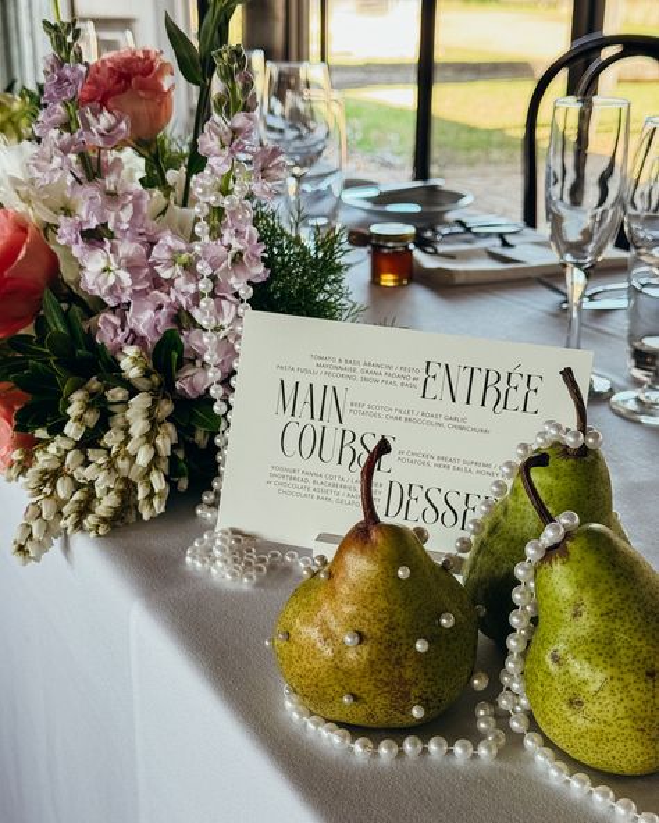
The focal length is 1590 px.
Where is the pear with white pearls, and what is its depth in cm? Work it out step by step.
Position in the image: (378, 631)
Endpoints: (378, 445), (381, 756)
Size in the image = √((381 - 378)² + (756 - 445)²) = 311 px
Actual size ≈ 13.1 cm
Distance from the camera = focal length · actual size / size in the image = 1590 · 13.1 / 311 = 67.0 cm
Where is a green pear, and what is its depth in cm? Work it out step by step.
Position in the image: (595, 647)
Endpoints: (540, 455), (615, 772)
Size in the image = √((615 - 540)² + (772 - 455)²) = 326 px
Actual size ≈ 13.1 cm
Distance from the camera = focal length · actual size / size in the image = 1590 · 13.1 / 326 = 63.9 cm
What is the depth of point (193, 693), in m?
0.727
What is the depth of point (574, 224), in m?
1.036
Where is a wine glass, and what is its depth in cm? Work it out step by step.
Position in the image: (584, 196)
Endpoints: (590, 99), (590, 394)
Size in the image = 394 - 99 = 295 px
Actual size ≈ 18.9 cm
Distance from the camera = focal length · actual size / size in the image = 1590 · 18.9 / 295 = 101.9 cm
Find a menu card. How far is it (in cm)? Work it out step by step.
Position in the image: (369, 401)
Endpoints: (230, 448), (586, 389)
Size in the image = √((586 - 230)² + (448 - 389)²) = 361 px
Actual size ≈ 18.0 cm
Distance from the camera = focal length · actual size / size in the image = 1590 · 18.0 / 361 = 79.3 cm
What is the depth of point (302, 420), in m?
0.809
